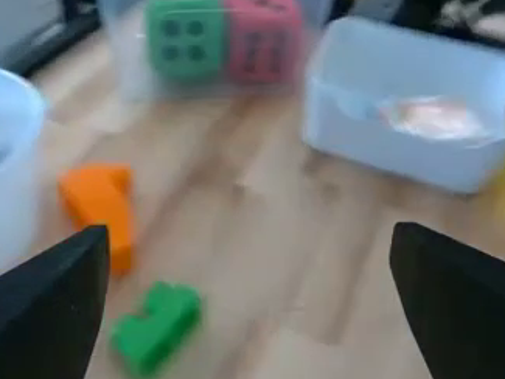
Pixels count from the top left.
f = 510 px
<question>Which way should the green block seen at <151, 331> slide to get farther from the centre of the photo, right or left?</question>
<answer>left</answer>
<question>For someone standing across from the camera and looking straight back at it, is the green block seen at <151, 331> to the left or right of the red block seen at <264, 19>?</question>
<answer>right</answer>
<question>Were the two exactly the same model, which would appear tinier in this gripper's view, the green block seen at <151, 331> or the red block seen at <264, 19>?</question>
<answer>the red block</answer>
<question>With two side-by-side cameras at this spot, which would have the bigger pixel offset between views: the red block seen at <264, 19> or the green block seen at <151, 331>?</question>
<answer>the green block</answer>
